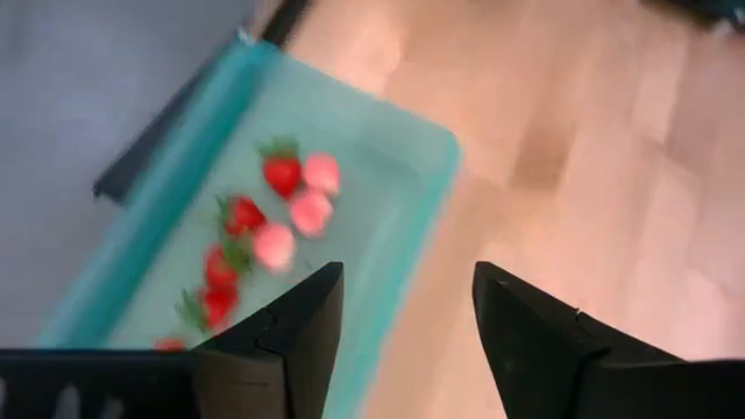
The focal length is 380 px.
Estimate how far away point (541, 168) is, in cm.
35.7
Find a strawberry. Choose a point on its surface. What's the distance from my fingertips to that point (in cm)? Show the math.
Where the fingertips would meet: at (410, 279), depth ≈ 11.0 cm
Strawberry: at (281, 163), depth ≈ 29.5 cm
Forward = object depth − fingertip depth = 29.5 − 11.0 = 18.5 cm
Right of the fingertips ≈ -8.4 cm
Down from the fingertips ≈ -5.8 cm
Total distance = √(forward² + right² + down²) = √(18.5² + (-8.4)² + (-5.8)²) = 21.1 cm
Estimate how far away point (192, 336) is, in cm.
27.3
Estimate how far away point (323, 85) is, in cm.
29.0
